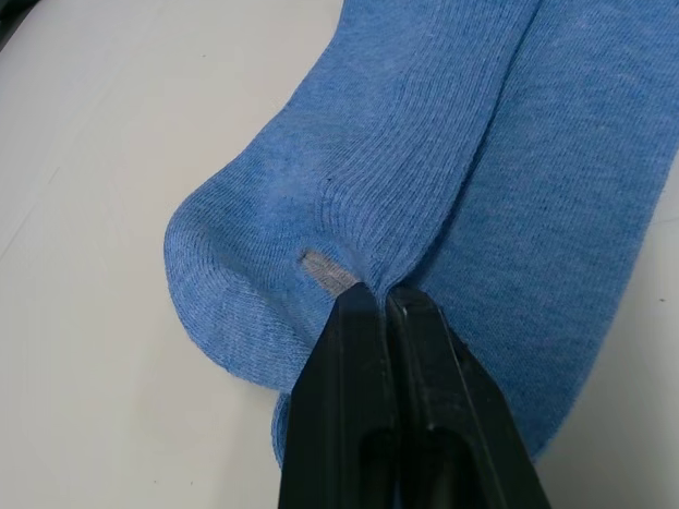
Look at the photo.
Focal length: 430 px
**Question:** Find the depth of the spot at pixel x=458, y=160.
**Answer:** ~4.3 in

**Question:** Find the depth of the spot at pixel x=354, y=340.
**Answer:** ~2.8 in

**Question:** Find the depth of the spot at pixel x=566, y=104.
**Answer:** ~4.4 in

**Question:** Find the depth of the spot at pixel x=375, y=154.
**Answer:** ~4.5 in

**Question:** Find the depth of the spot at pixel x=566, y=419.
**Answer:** ~3.2 in

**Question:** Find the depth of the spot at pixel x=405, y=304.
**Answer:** ~3.2 in

